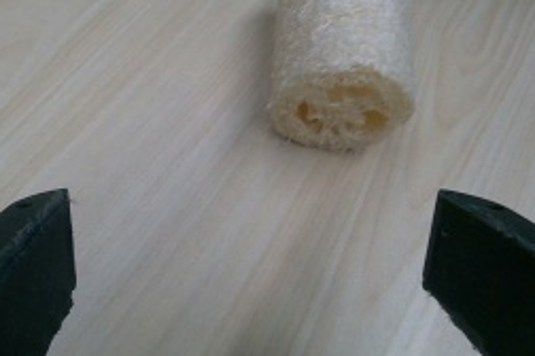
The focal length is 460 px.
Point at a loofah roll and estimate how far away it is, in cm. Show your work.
Pixel: (342, 75)
Opposite edges: (274, 41), (408, 41)
Span in pixels = 408 - 274 = 134 px
Real span ≈ 4.4 cm
Depth = focal length · real span / span in pixels = 460 · 4.4 / 134 = 15.1 cm
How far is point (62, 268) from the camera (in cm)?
8.8
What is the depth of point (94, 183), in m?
0.164
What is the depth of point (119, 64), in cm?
19.4
